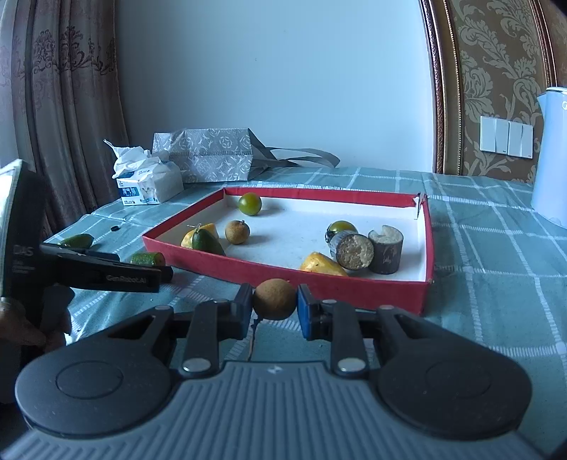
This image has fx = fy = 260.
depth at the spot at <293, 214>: 15.1 in
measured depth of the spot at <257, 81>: 30.3 in
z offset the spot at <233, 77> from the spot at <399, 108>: 6.6 in
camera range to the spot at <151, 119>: 39.9 in
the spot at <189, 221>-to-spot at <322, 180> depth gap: 6.2 in
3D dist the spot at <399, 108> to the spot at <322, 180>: 14.1 in
